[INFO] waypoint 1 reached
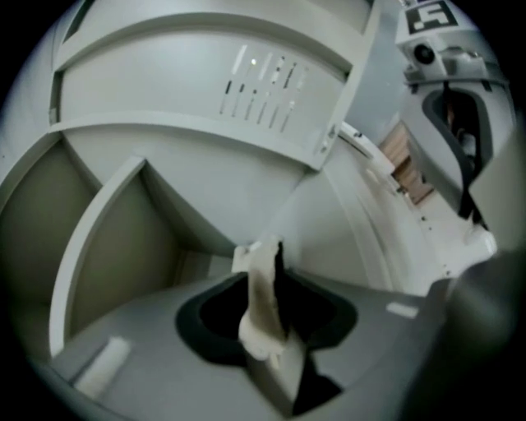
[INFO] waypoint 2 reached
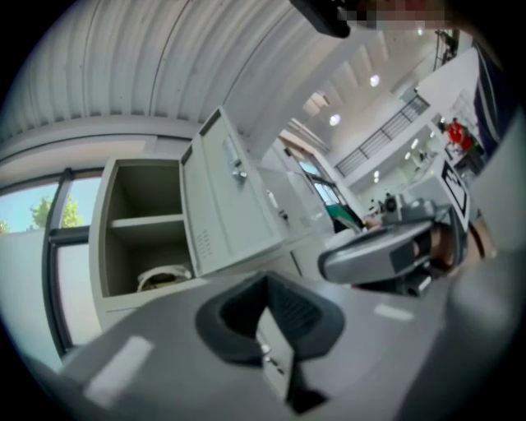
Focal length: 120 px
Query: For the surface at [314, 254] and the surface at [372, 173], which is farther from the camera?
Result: The surface at [372, 173].
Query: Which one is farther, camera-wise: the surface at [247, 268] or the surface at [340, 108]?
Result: The surface at [340, 108].
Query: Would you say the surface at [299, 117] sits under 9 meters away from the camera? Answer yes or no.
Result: Yes.
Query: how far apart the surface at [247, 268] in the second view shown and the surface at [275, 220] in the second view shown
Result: 0.243 meters.
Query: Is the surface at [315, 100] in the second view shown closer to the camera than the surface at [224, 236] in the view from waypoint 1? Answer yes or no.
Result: No.
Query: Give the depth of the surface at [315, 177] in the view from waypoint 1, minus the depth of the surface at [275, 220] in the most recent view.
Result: -0.066 meters.
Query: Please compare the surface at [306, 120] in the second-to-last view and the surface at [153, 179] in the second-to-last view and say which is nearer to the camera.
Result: The surface at [306, 120] in the second-to-last view.
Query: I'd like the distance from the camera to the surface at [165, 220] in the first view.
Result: 0.206 meters.
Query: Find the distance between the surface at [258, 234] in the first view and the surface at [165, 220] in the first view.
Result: 0.185 meters.
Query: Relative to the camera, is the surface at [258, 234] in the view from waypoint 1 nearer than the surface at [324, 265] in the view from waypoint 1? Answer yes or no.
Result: No.
